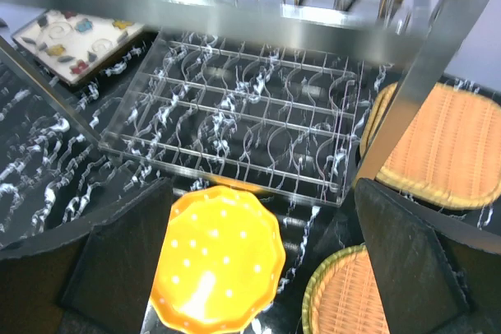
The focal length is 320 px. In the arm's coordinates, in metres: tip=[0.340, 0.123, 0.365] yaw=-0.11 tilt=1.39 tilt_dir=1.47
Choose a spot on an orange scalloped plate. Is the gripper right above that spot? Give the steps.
Orange scalloped plate: at (222, 259)
Where the gripper would land: (275, 275)
Error right in the picture ≈ -0.073 m
Error up in the picture ≈ 0.024 m
Picture right, in the arm's axes = (cos(yaw), sin(yaw)) = (cos(-0.11), sin(-0.11)) = (0.994, -0.110)
Picture up, in the arm's axes = (-sin(yaw), cos(yaw)) = (0.110, 0.994)
Move = error right · picture right + error up · picture up = -0.073 · (0.994, -0.110) + 0.024 · (0.110, 0.994) = (-0.070, 0.032) m
Goal = tip + move = (0.340, 0.123) + (-0.070, 0.032) = (0.270, 0.155) m
Length of the move = √((-0.070)² + 0.032²) = 0.077 m
Lined up (within 0.02 m)? 0.077 ≥ 0.02, so no
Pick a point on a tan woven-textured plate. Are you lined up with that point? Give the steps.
Tan woven-textured plate: at (450, 158)
Where the gripper would land: (275, 275)
Error right in the picture ≈ 0.273 m
Error up in the picture ≈ 0.168 m
Picture right, in the arm's axes = (cos(yaw), sin(yaw)) = (cos(-0.11), sin(-0.11)) = (0.994, -0.110)
Picture up, in the arm's axes = (-sin(yaw), cos(yaw)) = (0.110, 0.994)
Move = error right · picture right + error up · picture up = 0.273 · (0.994, -0.110) + 0.168 · (0.110, 0.994) = (0.290, 0.137) m
Goal = tip + move = (0.340, 0.123) + (0.290, 0.137) = (0.630, 0.260) m
Length of the move = √(0.290² + 0.137²) = 0.321 m
Lined up (within 0.02 m)? 0.321 ≥ 0.02, so no
